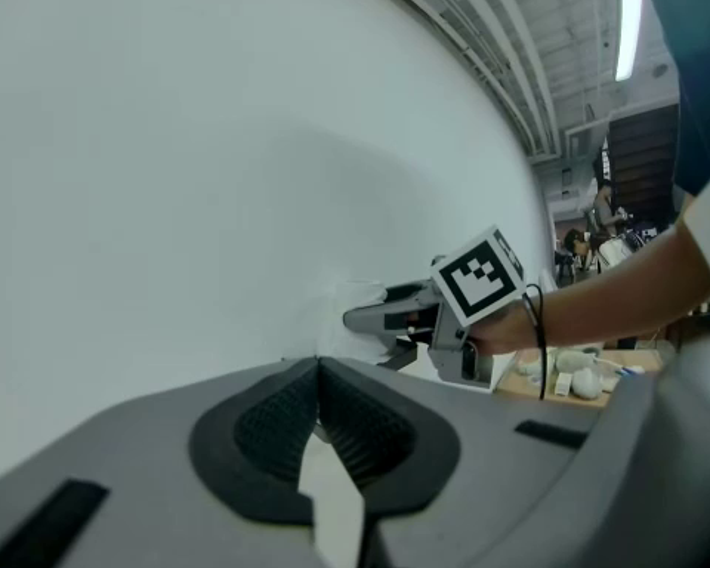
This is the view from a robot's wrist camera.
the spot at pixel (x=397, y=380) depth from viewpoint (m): 0.09
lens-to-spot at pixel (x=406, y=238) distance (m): 0.44
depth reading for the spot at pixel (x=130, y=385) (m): 0.16
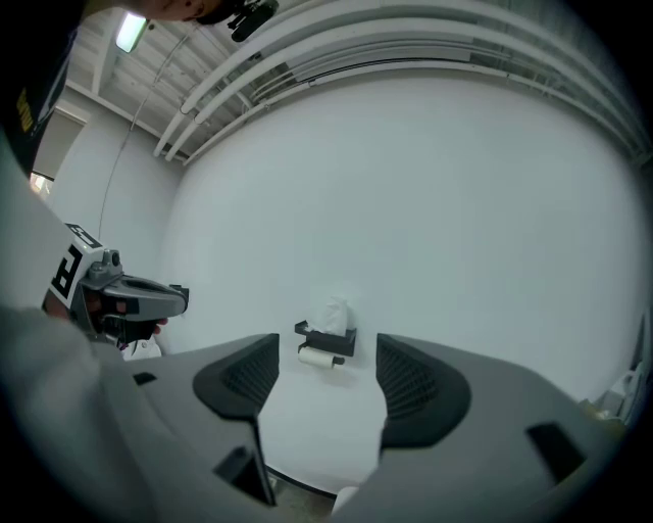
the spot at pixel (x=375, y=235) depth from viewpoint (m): 0.46
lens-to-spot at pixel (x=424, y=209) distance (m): 0.41
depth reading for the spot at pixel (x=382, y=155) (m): 0.49
